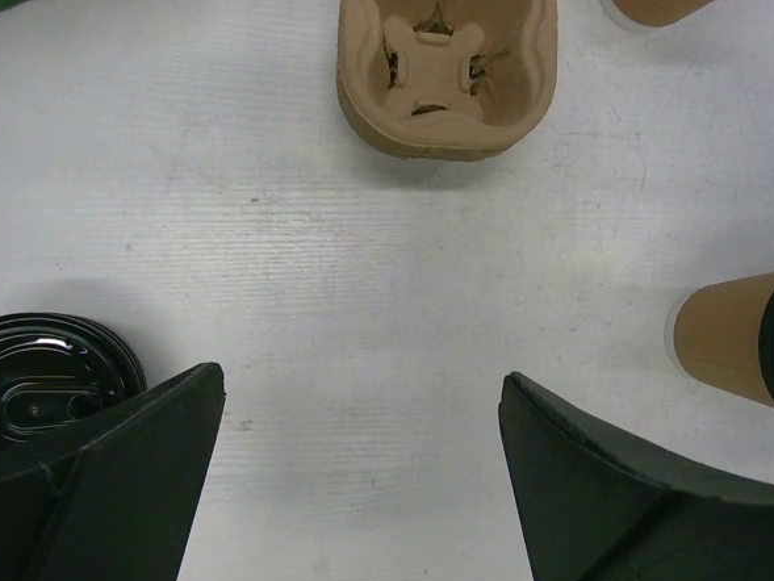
To get the loose black lid onto the carrier, is the required image direction down or up? -> up
The loose black lid is the target. Which way does the carrier have to move in the image to reach it, right or left? -> left
